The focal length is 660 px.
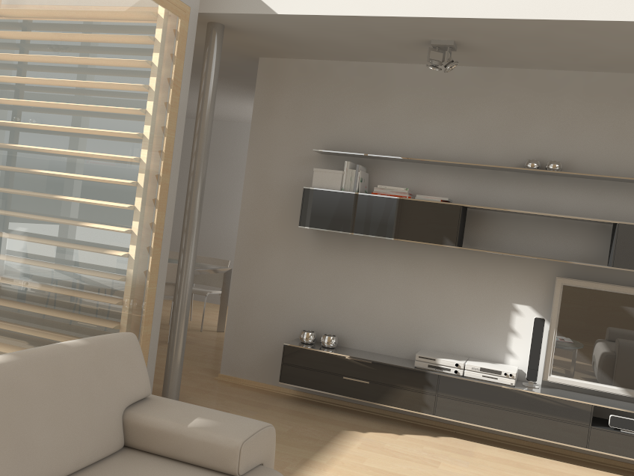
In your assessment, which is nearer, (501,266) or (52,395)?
(52,395)

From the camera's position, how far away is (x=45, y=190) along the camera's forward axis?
3.34 meters

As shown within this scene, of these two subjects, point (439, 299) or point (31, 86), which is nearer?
point (31, 86)

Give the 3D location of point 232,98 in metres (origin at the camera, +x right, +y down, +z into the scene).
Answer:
(-0.98, -1.62, 7.70)

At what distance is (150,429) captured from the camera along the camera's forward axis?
2.59 metres

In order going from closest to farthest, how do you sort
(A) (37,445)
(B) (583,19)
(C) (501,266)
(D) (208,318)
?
(A) (37,445)
(B) (583,19)
(C) (501,266)
(D) (208,318)

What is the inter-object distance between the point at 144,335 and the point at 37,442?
2.17 meters

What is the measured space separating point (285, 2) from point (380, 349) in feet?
8.59

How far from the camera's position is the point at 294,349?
16.5 ft

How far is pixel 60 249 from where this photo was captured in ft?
11.5

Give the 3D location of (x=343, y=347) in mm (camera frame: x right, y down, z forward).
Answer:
(208, 855, 5180)

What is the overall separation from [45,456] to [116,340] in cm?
60

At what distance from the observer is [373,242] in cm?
515

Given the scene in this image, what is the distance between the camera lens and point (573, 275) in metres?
4.67

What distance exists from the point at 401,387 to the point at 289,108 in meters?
2.37

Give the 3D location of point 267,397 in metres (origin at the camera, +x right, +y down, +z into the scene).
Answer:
(-0.39, 1.24, 5.18)

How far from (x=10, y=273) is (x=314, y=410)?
2574 mm

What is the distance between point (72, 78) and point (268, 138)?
222 cm

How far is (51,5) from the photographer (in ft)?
10.5

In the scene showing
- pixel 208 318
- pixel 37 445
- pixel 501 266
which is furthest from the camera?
pixel 208 318

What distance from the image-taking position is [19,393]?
2163mm

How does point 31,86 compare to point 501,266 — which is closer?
point 31,86

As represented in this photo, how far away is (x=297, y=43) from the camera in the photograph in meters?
4.90
